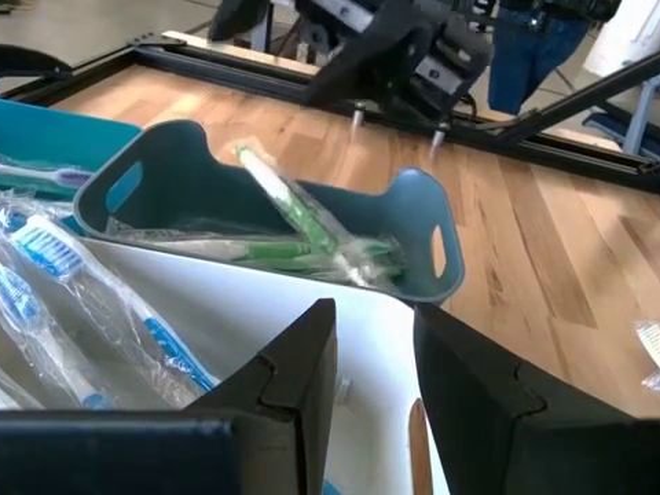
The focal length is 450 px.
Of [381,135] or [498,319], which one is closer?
[498,319]

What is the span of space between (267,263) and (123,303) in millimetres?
109

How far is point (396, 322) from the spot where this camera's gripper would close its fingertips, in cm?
9.8

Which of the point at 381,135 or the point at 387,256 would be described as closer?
the point at 387,256

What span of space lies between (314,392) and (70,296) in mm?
157

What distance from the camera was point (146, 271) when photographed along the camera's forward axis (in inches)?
8.09

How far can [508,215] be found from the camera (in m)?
0.463

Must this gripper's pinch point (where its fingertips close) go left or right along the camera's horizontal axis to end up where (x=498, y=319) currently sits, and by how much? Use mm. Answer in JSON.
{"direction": "right", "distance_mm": 114}

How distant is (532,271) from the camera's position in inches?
15.35

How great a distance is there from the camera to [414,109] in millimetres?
275

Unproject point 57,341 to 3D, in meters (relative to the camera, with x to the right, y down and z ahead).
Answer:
(-0.105, 0.036, 0.171)

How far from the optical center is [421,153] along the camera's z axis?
0.547 m

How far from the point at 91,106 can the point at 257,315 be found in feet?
1.283

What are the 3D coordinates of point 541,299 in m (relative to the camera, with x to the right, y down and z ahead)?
(0.172, 0.042, 0.360)

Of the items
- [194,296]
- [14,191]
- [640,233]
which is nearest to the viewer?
[194,296]

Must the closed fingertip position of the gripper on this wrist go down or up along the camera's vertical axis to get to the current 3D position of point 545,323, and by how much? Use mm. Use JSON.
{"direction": "down", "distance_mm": 38}

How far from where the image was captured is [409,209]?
32.2 centimetres

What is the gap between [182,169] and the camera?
0.322 meters

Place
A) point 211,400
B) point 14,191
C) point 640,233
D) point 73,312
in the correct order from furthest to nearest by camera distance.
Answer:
point 640,233
point 14,191
point 73,312
point 211,400

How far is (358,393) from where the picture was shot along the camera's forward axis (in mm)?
239

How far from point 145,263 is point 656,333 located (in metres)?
0.343

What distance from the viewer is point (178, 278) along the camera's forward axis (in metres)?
0.208

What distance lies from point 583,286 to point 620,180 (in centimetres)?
28.3

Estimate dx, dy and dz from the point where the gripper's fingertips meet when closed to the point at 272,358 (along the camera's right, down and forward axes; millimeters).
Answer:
(-21, -2, -35)

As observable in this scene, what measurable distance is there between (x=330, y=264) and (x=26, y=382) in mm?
182

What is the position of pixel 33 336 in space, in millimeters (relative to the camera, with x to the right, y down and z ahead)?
(-112, 34, 168)
